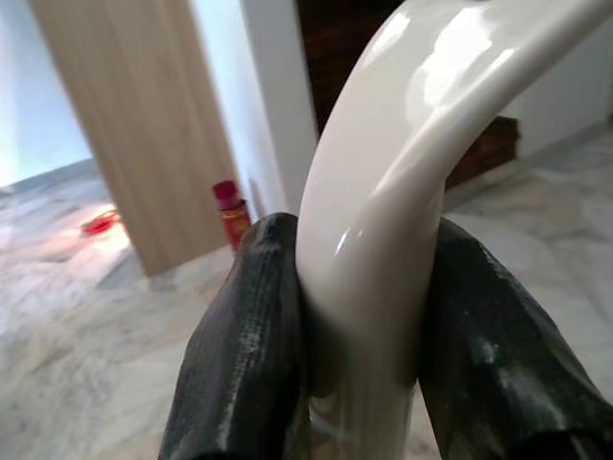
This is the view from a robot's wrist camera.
Q1. Give me the depth of the spot at 351,347.
A1. approx. 7 centimeters

Q2. How far does the camera sit from the spot at 349,434?
A2. approx. 8 centimeters

Q3. distance from camera to the spot at 394,402?
A3. approx. 8 centimeters

Q4. Find the distance between the spot at 346,291 and the camera.
A4. approx. 6 centimeters

Q5. Tell me if the spot at 591,454 is beyond 12 centimeters from the camera.
A5. no

Q6. Which is farther away in this picture, the spot at 382,396 or the spot at 247,6?
A6. the spot at 247,6

Q7. Next, the distance between the spot at 394,402 and the spot at 247,6.
A7. approx. 109 centimeters

